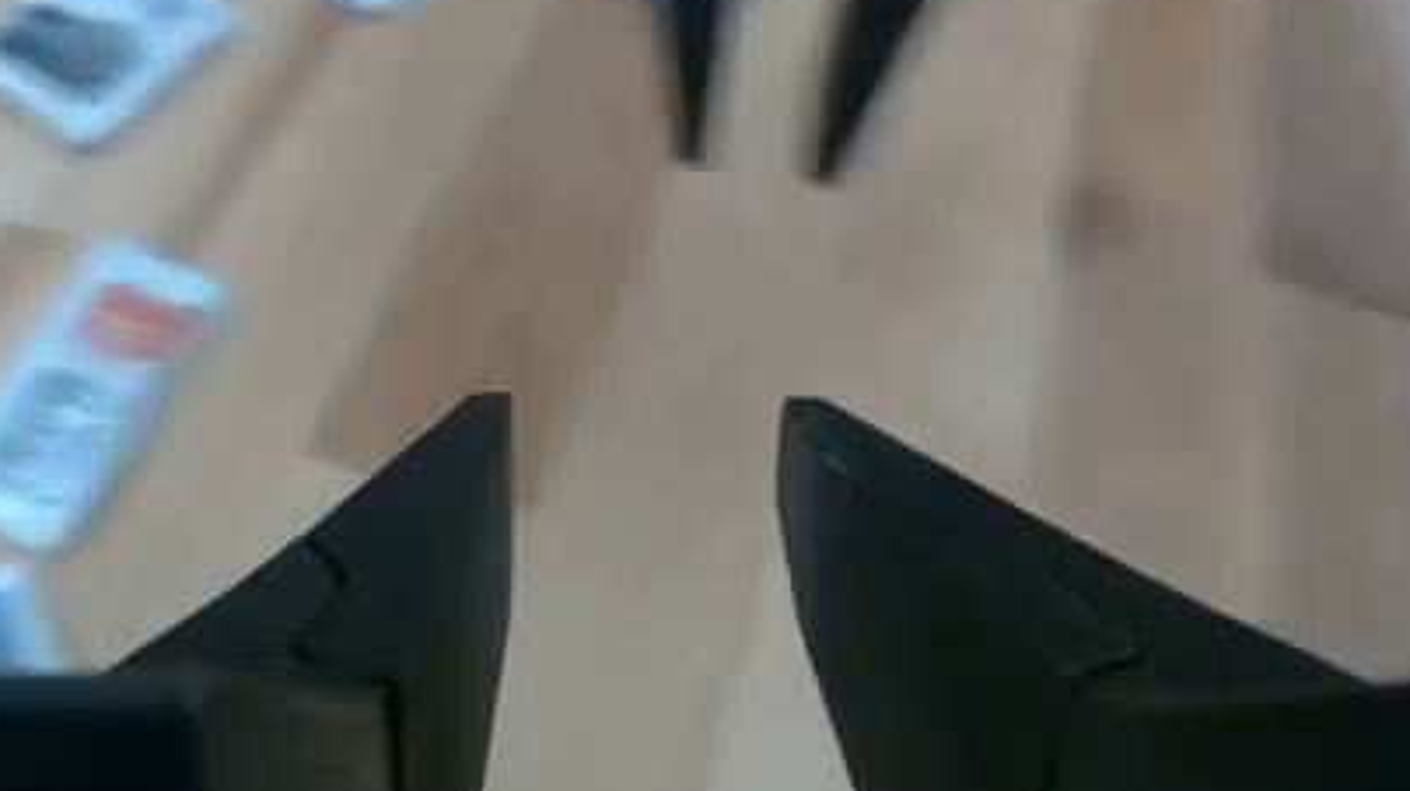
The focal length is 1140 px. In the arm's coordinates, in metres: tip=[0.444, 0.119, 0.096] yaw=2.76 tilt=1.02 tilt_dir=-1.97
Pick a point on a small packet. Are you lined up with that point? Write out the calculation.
Small packet: pixel (113, 29)
Where the gripper would land if lowered straight down: (588, 737)
Gap right in the picture: about -0.116 m
Gap up in the picture: about 0.165 m
Picture right, in the arm's axes = (cos(yaw), sin(yaw)) = (cos(2.76), sin(2.76)) = (-0.928, 0.372)
Picture up, in the arm's axes = (-sin(yaw), cos(yaw)) = (-0.372, -0.928)
Move = gap right * picture right + gap up * picture up = -0.116 * (-0.928, 0.372) + 0.165 * (-0.372, -0.928) = (0.046, -0.196) m
Goal = tip + move = (0.444, 0.119) + (0.046, -0.196) = (0.490, -0.077) m
Distance to move = sqrt(0.046^2 + (-0.196)^2) = 0.201 m
Lined up (within 0.02 m)? 0.201 >= 0.02, so no
